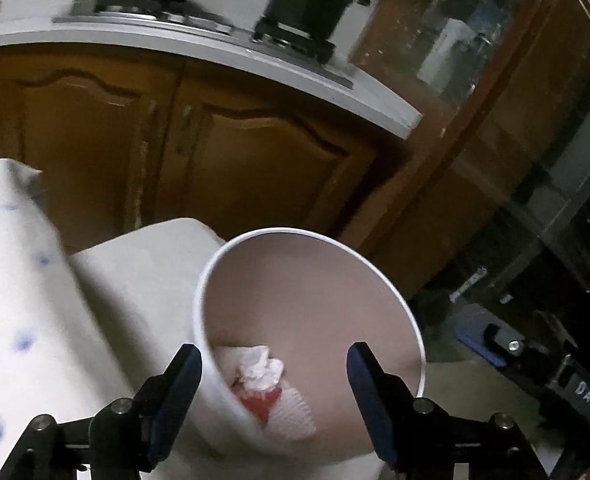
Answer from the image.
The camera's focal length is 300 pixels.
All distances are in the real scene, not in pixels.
**Question:** So how far is the spot at (367, 57) from the spot at (249, 162)? A rough figure will do.
**Answer:** Roughly 64 cm.

**Question:** Work out how far the spot at (421, 389) is from the spot at (172, 175). A rough figure will do.
**Answer:** Roughly 62 cm.

**Question:** Camera distance of the spot at (367, 57)? A rough figure will do.
**Answer:** Roughly 87 cm.

